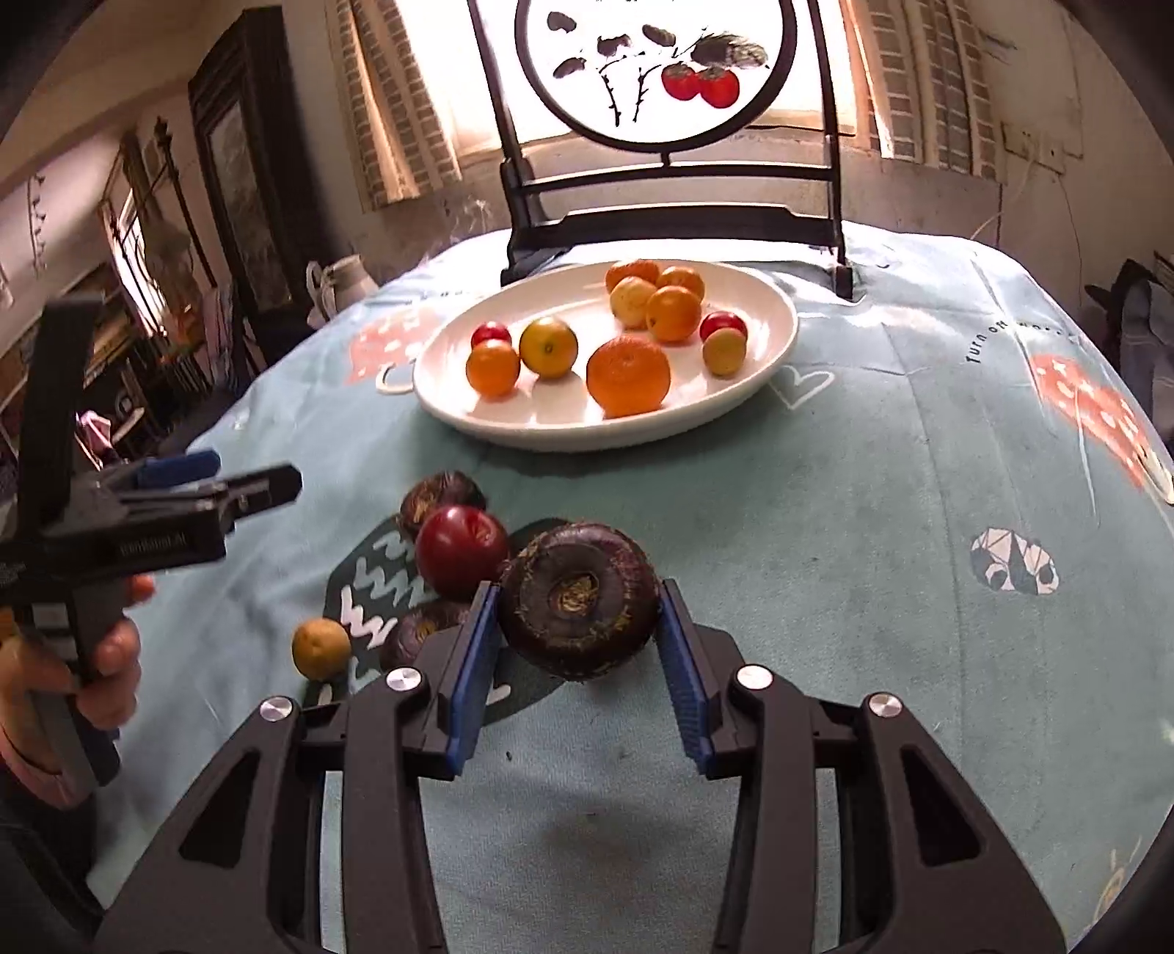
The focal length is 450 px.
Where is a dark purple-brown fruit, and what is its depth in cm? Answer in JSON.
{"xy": [577, 607], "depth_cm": 10.7}
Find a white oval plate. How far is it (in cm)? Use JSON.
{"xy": [556, 428], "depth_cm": 19.7}
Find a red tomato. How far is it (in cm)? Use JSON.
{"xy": [462, 548], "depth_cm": 16.7}
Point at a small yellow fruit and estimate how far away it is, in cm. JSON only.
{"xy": [723, 352], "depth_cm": 24.1}
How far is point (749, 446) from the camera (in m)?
0.213
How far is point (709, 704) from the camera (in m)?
0.070
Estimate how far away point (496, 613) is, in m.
0.110
